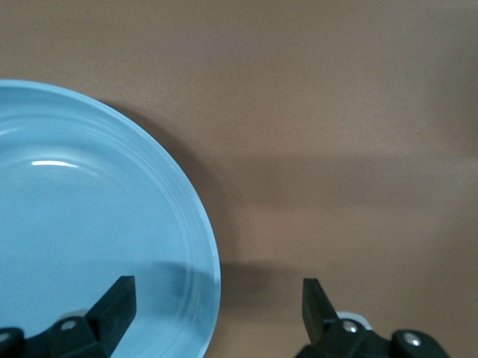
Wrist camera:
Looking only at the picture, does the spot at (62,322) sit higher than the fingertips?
No.
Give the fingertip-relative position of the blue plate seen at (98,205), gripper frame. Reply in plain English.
The three-part move needed to put the fingertips on the blue plate seen at (98,205) is 7.0 cm to the left, 4.5 cm up and 0.6 cm forward.
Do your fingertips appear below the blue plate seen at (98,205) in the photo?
Yes.
